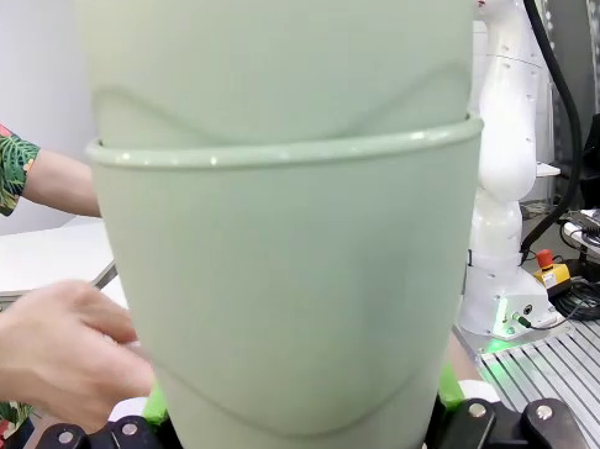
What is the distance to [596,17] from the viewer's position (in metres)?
2.650

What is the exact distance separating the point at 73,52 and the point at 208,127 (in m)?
3.082

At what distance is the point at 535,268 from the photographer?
3.194 feet

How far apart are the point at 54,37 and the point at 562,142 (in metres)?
3.846

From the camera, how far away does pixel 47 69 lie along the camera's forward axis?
7.146 ft

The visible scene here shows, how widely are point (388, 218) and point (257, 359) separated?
32mm

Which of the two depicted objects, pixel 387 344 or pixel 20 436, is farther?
pixel 20 436

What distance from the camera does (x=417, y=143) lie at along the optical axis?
6.1cm

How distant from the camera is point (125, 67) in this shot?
58 millimetres

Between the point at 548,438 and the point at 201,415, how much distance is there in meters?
0.075

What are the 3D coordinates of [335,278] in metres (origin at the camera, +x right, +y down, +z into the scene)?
(0.005, 0.008, 0.066)

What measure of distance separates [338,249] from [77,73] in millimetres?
3084

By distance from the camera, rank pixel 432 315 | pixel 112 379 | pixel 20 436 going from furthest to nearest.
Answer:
pixel 20 436 > pixel 112 379 > pixel 432 315

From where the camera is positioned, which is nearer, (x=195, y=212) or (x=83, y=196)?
(x=195, y=212)

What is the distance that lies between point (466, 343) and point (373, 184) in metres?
0.872

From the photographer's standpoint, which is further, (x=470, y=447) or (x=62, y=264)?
(x=62, y=264)

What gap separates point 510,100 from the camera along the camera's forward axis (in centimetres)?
70.2

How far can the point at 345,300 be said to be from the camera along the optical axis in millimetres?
68

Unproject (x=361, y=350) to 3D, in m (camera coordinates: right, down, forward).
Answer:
(0.011, 0.021, 0.074)

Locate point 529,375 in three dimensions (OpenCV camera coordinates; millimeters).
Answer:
(416, 271, 704)

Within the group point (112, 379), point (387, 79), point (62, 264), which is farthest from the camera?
point (62, 264)

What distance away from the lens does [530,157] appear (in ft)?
2.284

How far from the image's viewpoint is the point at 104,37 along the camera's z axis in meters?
0.058
